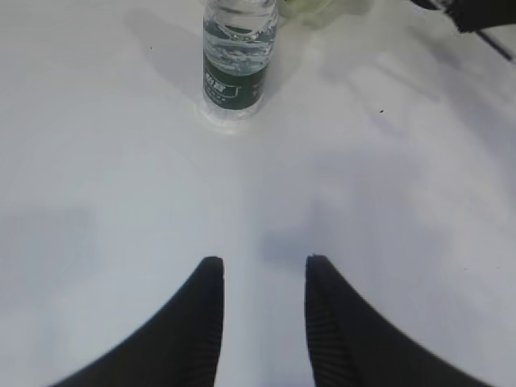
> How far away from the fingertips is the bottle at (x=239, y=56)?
23 centimetres
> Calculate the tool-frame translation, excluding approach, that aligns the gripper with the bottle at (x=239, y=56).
2 centimetres left and 5 centimetres up
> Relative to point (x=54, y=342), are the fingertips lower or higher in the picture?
higher
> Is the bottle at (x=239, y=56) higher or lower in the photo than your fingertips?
higher
